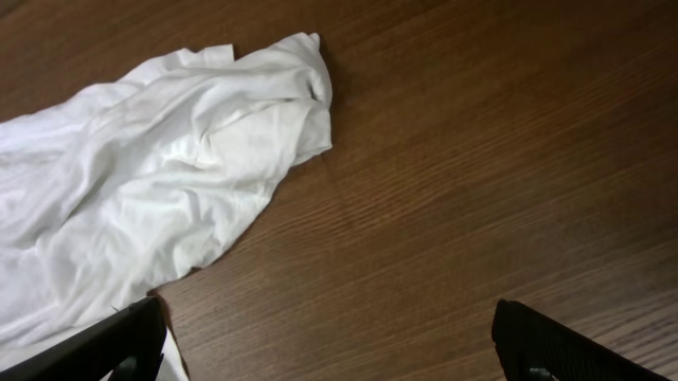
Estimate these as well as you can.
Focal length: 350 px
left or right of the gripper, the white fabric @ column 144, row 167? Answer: left
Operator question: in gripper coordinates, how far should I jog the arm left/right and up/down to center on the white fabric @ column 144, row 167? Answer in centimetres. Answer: 16.8 centimeters left, then 3.5 centimeters down
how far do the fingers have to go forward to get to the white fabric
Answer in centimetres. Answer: around 20.5 centimeters
